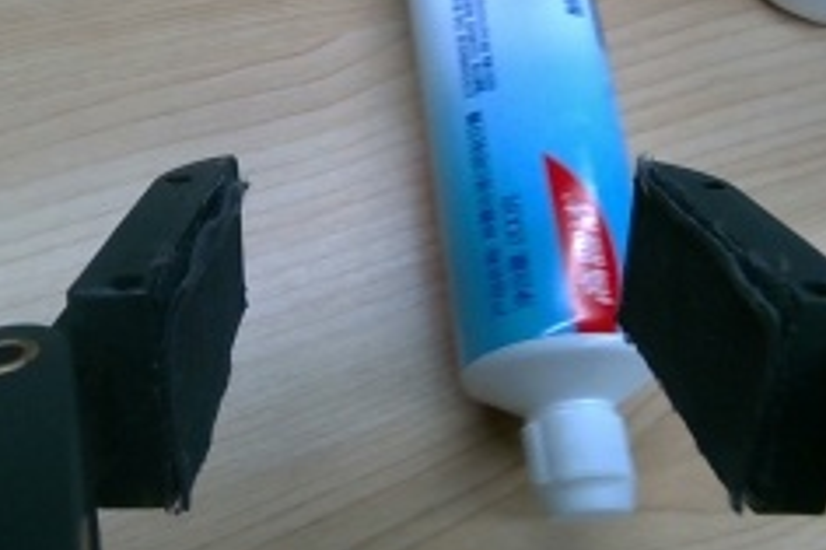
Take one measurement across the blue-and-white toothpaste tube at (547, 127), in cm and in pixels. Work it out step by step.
Physical span: about 3.8 cm
Edge pixels: (433, 144), (617, 118)
Span in pixels = sqrt((617 - 433)^2 + (144 - 118)^2) = 186 px
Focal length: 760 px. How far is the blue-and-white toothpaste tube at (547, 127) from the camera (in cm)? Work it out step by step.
Distance = focal length * physical span / span in pixels = 760 * 3.8 / 186 = 15.5 cm
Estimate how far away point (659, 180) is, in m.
0.09
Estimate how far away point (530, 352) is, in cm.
13.3
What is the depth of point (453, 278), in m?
0.15
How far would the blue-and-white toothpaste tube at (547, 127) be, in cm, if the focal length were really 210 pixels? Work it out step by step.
Distance = focal length * physical span / span in pixels = 210 * 3.8 / 186 = 4.3 cm
